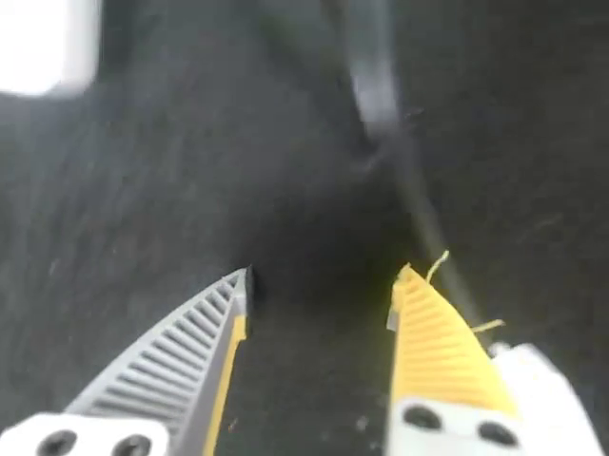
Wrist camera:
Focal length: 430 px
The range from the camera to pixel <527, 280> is 0.12 m.
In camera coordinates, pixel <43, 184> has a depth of 0.10 m.
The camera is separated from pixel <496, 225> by 0.12 m.
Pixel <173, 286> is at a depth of 0.12 m.
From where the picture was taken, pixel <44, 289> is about 0.12 m away.
